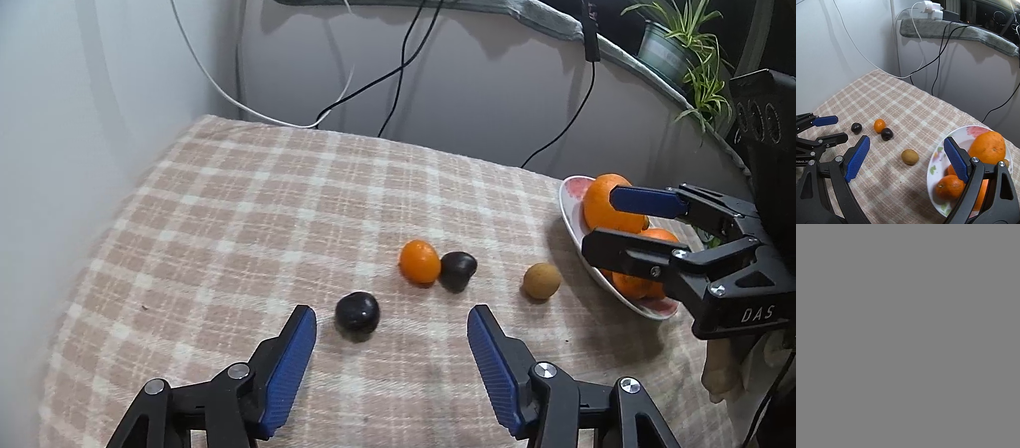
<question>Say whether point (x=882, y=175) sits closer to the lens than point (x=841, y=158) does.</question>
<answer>Nope</answer>
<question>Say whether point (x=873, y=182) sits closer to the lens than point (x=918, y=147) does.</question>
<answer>Yep</answer>
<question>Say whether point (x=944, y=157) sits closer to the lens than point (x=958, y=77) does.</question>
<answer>Yep</answer>
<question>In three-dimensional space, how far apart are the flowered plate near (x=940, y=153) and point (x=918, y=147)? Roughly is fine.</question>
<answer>5 cm</answer>
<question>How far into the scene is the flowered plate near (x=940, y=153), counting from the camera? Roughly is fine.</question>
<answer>16 cm</answer>
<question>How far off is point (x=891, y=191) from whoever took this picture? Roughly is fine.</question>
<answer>14 cm</answer>
